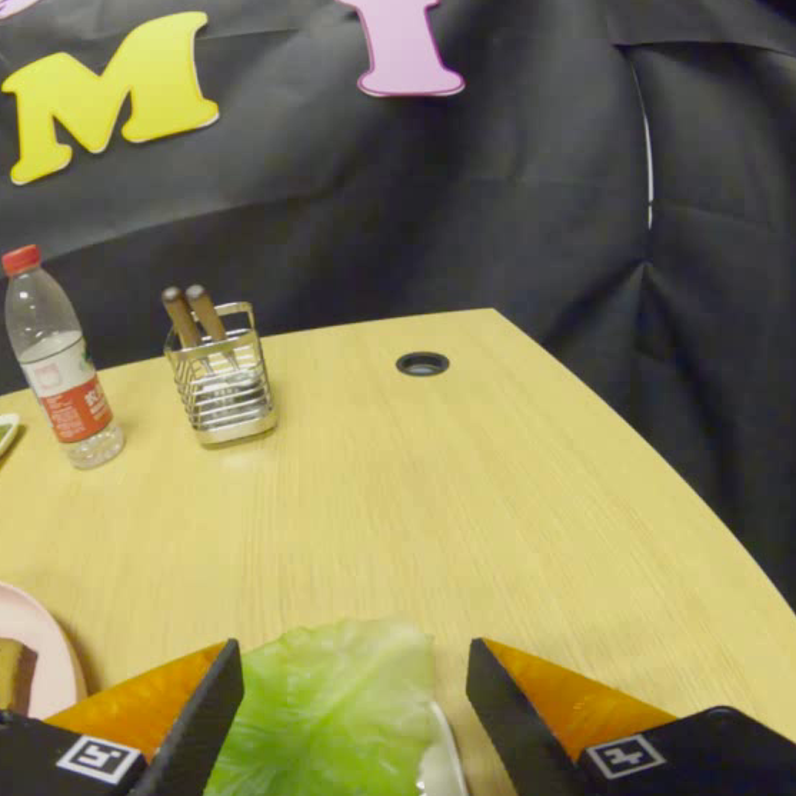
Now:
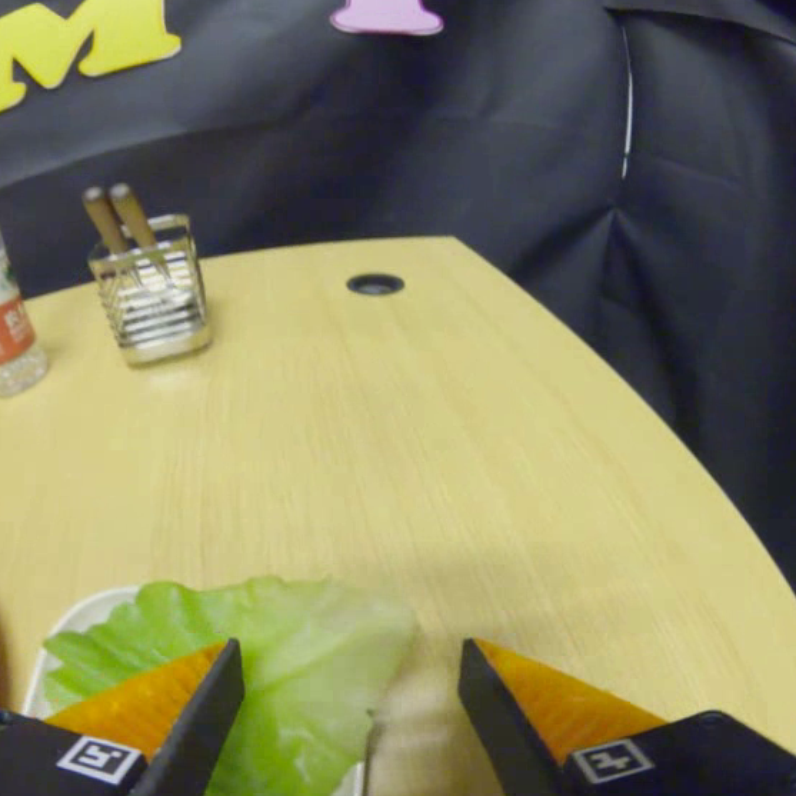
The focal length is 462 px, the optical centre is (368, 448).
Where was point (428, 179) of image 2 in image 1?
[464, 247]
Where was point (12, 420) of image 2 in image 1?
[93, 490]
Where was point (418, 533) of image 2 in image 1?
[465, 595]
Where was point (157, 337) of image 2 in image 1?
[228, 421]
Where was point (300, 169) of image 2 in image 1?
[344, 243]
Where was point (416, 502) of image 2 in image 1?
[464, 568]
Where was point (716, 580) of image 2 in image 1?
[727, 624]
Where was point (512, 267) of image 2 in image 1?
[549, 334]
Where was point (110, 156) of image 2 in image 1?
[163, 228]
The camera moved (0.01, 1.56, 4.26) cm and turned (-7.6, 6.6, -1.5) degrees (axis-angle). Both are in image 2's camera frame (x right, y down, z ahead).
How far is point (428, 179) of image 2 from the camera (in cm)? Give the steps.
Same point in image 1: (464, 247)
Lens distortion: too large to triangulate
Depth ~ 59.5 cm
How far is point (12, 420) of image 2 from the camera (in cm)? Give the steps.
Same point in image 1: (93, 490)
Lens distortion: too large to triangulate
Depth ~ 28.1 cm
